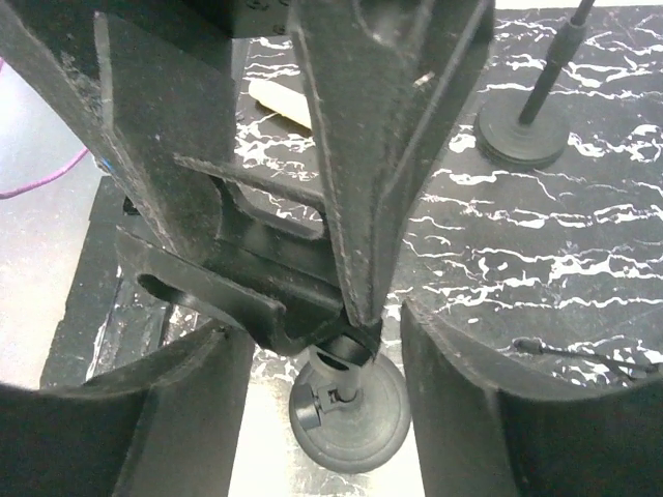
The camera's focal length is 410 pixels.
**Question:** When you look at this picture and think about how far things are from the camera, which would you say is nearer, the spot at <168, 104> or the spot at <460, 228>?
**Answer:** spot at <168, 104>

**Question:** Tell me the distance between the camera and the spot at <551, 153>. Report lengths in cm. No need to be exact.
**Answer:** 46

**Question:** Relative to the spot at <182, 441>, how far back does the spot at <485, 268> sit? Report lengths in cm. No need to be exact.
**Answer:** 35

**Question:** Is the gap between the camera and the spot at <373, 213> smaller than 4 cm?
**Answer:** no

